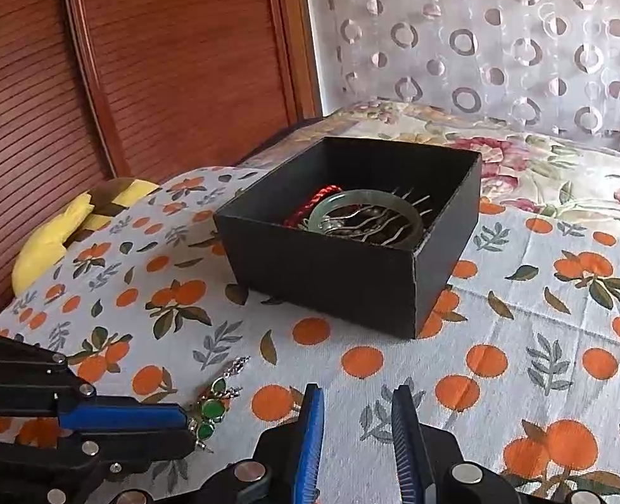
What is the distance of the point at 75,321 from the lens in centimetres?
26.7

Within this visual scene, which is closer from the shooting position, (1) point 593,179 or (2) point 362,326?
(2) point 362,326

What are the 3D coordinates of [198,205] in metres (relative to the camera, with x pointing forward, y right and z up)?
(0.385, -0.113, 0.049)

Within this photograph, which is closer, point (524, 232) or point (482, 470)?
point (482, 470)

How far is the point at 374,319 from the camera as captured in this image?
197mm

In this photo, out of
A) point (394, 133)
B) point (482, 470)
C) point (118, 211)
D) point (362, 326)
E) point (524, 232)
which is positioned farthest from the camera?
point (394, 133)

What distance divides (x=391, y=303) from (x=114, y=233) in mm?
322

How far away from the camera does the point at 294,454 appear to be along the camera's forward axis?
82mm

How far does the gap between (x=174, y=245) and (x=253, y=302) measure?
0.123 metres

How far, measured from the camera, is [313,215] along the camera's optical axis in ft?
0.812

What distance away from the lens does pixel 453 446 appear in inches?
3.24

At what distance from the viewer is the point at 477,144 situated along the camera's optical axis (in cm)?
107.8

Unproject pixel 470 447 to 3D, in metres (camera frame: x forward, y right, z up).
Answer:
(0.136, 0.065, -0.080)

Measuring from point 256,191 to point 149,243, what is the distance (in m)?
0.146

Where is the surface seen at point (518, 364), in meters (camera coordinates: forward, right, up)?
(0.164, 0.100, -0.053)

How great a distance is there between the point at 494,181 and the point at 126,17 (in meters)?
1.006

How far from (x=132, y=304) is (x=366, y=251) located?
0.189 m

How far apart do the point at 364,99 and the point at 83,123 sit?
1735 millimetres

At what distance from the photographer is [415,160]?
0.865ft

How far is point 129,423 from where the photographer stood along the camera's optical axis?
0.459ft

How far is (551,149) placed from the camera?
3.250 ft

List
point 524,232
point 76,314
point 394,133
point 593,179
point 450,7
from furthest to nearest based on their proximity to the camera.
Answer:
1. point 450,7
2. point 394,133
3. point 593,179
4. point 76,314
5. point 524,232

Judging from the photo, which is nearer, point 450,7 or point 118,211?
point 118,211
